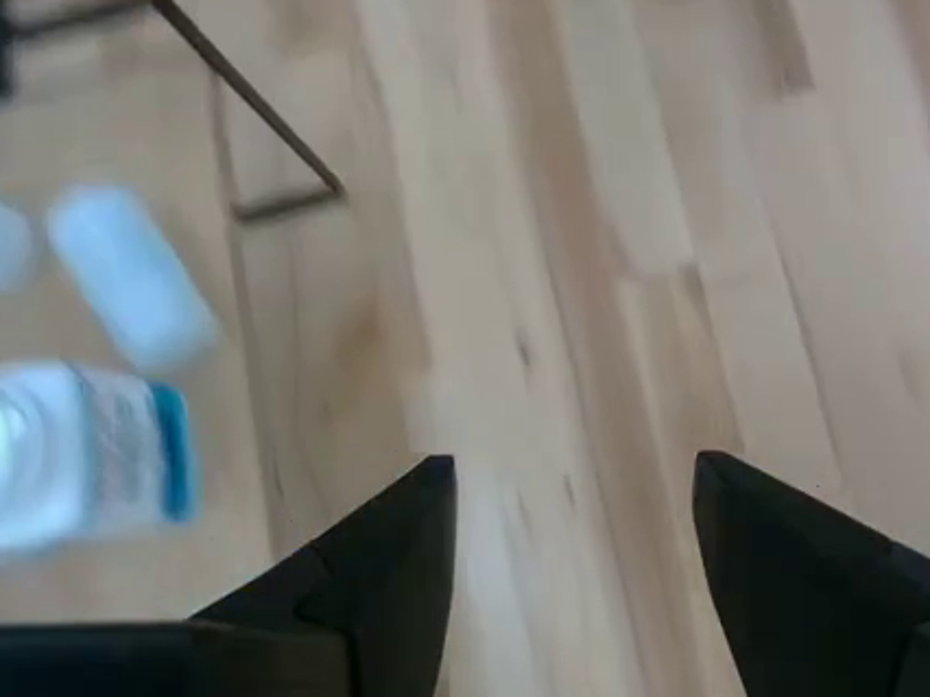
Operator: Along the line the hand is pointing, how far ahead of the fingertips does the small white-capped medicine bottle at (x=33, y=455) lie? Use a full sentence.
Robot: The approach depth from the fingertips to the small white-capped medicine bottle at (x=33, y=455) is about 6.8 centimeters.
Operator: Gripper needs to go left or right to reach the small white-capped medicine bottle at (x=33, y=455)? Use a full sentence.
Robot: The lateral correction needed for the small white-capped medicine bottle at (x=33, y=455) is to the left.
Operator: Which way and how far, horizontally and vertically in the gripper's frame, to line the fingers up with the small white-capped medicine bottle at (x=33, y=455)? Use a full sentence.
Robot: In the tool frame, pointing the fingers straight at the small white-capped medicine bottle at (x=33, y=455) calls for a shift of 13.6 centimeters to the left and 3.0 centimeters down.
